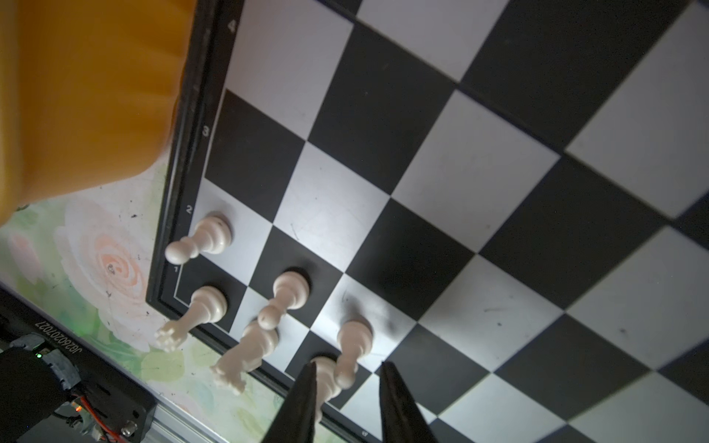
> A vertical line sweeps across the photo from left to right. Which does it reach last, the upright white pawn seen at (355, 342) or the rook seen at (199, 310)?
The upright white pawn.
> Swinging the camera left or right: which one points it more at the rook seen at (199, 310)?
Left.
